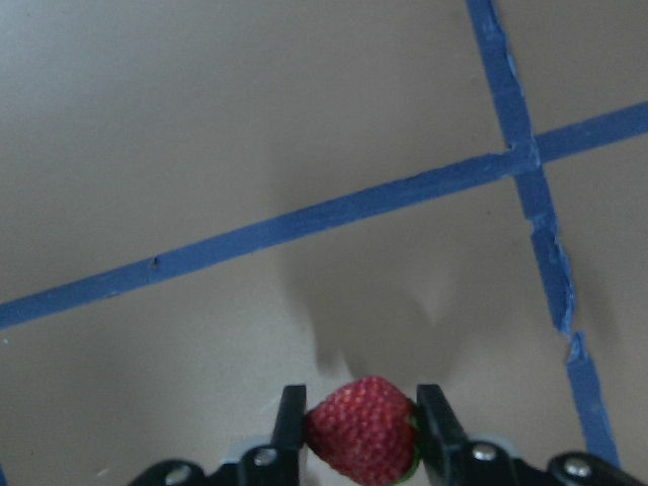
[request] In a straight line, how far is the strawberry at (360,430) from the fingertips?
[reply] About 2.1 cm from the strawberry at (360,430).
